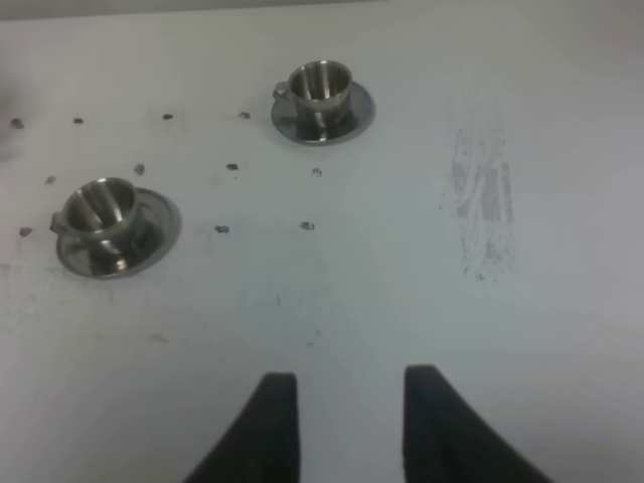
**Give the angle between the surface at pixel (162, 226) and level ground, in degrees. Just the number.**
25

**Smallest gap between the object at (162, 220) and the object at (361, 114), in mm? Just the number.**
121

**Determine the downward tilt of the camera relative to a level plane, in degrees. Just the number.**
49

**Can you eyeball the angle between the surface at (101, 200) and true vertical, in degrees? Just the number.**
46

